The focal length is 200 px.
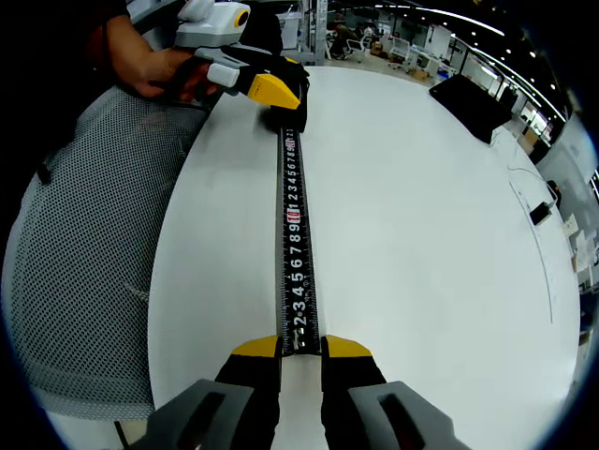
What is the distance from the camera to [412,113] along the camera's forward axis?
26.9 cm

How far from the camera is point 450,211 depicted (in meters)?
0.177

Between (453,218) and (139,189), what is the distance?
1.165 ft

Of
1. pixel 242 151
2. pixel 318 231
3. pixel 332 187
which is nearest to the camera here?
pixel 318 231

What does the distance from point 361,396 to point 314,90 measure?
15.80 inches

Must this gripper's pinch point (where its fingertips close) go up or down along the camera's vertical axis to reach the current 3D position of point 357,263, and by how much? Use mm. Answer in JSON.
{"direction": "up", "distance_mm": 41}

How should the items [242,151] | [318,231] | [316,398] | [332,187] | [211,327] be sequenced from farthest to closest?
[242,151] > [332,187] > [318,231] > [211,327] > [316,398]

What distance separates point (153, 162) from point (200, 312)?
193 millimetres

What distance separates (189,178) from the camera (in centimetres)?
19.3

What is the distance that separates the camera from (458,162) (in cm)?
21.7

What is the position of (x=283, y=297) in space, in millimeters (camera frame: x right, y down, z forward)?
(-12, 39, 126)

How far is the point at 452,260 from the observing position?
0.500ft

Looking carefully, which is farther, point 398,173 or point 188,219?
point 398,173

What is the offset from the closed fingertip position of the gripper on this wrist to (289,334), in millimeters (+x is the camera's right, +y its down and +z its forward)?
(-11, -3, -15)

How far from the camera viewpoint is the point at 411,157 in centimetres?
21.0

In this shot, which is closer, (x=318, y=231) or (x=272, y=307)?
(x=272, y=307)

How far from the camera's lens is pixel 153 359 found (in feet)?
0.361

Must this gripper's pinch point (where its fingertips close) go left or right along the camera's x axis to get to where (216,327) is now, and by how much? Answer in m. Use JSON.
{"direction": "left", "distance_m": 0.068}

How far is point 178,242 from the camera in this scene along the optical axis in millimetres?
158

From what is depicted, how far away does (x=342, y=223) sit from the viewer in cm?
16.8

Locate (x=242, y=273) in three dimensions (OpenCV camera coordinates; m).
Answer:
(-0.046, 0.028, 0.148)

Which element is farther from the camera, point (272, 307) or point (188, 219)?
point (188, 219)

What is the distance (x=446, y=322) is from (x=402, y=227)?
98mm

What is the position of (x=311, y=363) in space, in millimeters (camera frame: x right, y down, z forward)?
(7, 87, 118)

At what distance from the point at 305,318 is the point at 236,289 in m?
0.059

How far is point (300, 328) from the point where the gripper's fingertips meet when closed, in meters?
0.014

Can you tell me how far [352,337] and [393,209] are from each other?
12.2cm
